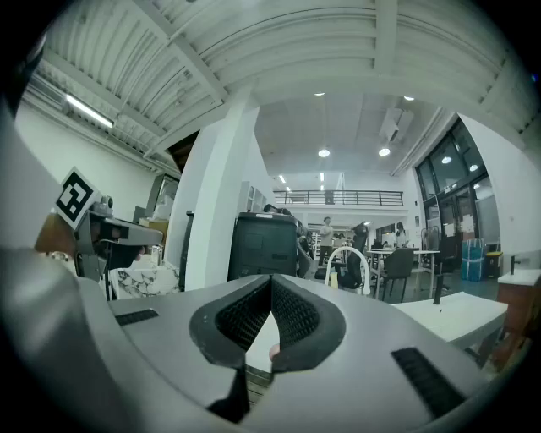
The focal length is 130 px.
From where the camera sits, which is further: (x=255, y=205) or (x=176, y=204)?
(x=255, y=205)

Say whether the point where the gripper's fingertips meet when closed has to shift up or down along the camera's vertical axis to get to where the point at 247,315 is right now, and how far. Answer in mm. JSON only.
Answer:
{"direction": "down", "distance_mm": 18}

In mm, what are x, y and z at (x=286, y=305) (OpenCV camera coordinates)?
(10, 69, 82)

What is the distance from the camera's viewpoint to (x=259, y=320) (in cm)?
8.5

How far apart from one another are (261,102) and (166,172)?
2.079 m

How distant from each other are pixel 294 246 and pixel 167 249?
1.503 meters

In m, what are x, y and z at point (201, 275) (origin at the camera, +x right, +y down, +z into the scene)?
(-0.461, 0.412, 0.726)

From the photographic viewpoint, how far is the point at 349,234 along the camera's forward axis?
4.915m

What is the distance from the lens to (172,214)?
54.74 inches

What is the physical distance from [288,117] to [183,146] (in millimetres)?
3720

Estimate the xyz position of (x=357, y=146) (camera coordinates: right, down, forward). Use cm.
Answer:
(368.8, -282.2, 452.3)

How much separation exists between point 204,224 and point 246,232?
1.139 feet

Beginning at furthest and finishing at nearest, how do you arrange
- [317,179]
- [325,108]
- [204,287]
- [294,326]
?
[317,179] → [325,108] → [204,287] → [294,326]

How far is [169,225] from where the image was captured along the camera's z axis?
4.423 feet

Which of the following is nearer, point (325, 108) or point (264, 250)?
point (264, 250)

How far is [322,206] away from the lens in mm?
5940

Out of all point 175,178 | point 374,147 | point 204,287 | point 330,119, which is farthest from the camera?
point 374,147

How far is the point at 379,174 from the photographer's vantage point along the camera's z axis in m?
5.029

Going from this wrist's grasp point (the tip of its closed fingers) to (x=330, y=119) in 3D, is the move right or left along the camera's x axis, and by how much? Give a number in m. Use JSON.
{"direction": "right", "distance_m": 2.077}

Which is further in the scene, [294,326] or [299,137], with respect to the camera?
[299,137]

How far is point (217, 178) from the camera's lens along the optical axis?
87.2cm

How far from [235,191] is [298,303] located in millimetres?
1019

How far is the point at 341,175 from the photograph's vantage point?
233.51 inches

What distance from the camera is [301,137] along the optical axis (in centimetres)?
484.6

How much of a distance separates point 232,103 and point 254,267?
5.519ft

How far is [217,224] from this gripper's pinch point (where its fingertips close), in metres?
0.821

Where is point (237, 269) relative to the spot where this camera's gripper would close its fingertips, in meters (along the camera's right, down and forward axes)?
(-0.270, 0.411, 0.865)
